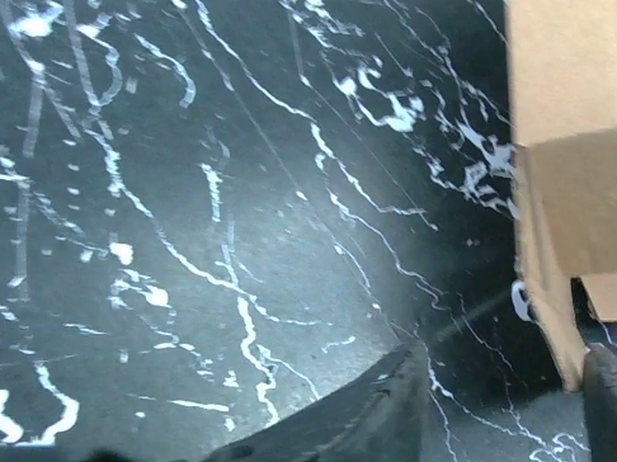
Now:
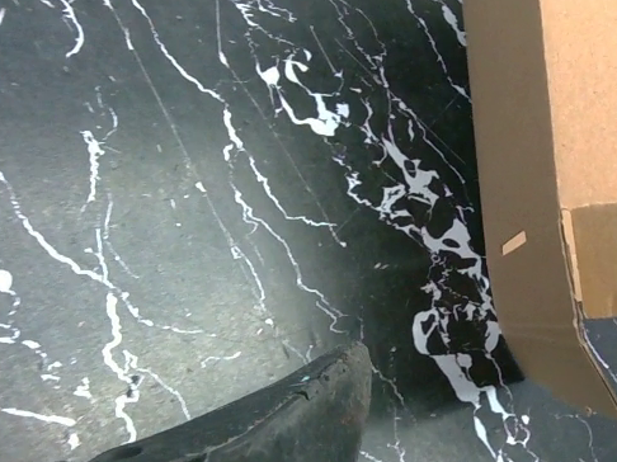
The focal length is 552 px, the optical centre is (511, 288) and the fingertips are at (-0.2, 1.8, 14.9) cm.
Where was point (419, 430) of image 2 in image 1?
[532, 394]
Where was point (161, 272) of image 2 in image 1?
[280, 274]
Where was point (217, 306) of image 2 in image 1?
[330, 298]
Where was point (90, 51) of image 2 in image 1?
[201, 98]
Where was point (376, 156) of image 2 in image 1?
[454, 141]
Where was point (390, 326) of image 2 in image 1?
[489, 298]
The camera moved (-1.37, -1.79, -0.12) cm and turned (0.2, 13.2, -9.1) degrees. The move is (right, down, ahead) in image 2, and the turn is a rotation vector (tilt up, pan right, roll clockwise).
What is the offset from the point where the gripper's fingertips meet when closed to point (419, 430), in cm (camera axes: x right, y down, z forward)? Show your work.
Same point in image 1: (532, 394)
Lens distortion: small
With the camera's turn undone = (532, 394) rotated by (-0.2, -13.2, 9.1) degrees = (386, 390)
Shift in y = 390 − 430 = -40 px
Pixels from centre = 390 − 288 = 102 px
Depth = (focal length × move down − pixels from centre × move ahead) / shift = (552 × (-1.79) − 102 × (-0.12)) / (-40) = (-988.08 − (-12.24)) / (-40) = -975.84 / (-40) = 24.4 cm
Right of the camera = (x − centre x) × depth / focal length = (419 − 511) × 24.4 / 552 = -4.1 cm
Down from the camera = (y − centre y) × depth / focal length = (430 − 288) × 24.4 / 552 = 6.3 cm
Offset = (right, down, depth) − fingertips = (-4.1, 6.3, 24.4) − (-0.2, 1.8, 14.9) = (-3.9, 4.5, 9.5) cm
Between the fingers? no
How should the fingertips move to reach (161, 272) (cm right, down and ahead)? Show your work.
Same point in image 1: (280, 274)
Lens distortion: small
With the camera's turn undone = (280, 274) rotated by (-0.2, -13.2, 9.1) degrees = (118, 222)
Shift in y = 222 − 272 = -50 px
Pixels from centre = 222 − 288 = -66 px
Depth = (focal length × move down − pixels from centre × move ahead) / shift = (552 × (-1.79) − (-66) × (-0.12)) / (-50) = (-988.08 − 7.92) / (-50) = -996 / (-50) = 19.9 cm
Right of the camera ≈ -12.8 cm
Down from the camera ≈ -0.6 cm
Offset = (right, down, depth) − fingertips = (-12.8, -0.6, 19.9) − (-0.2, 1.8, 14.9) = (-12.6, -2.4, 5.0) cm
Between the fingers? no
